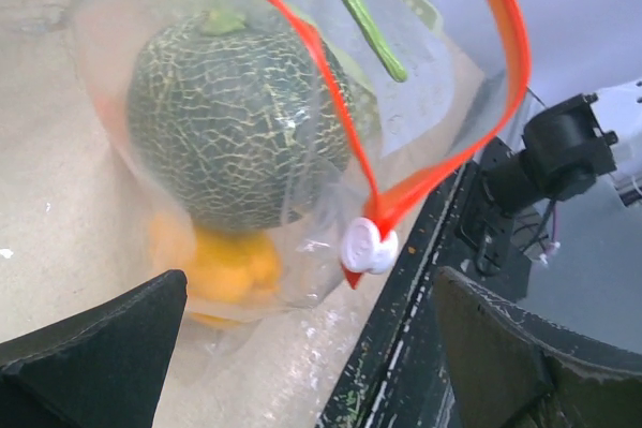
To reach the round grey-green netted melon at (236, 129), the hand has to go left.
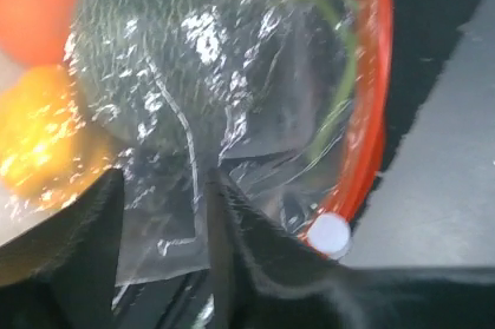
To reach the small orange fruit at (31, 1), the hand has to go left.
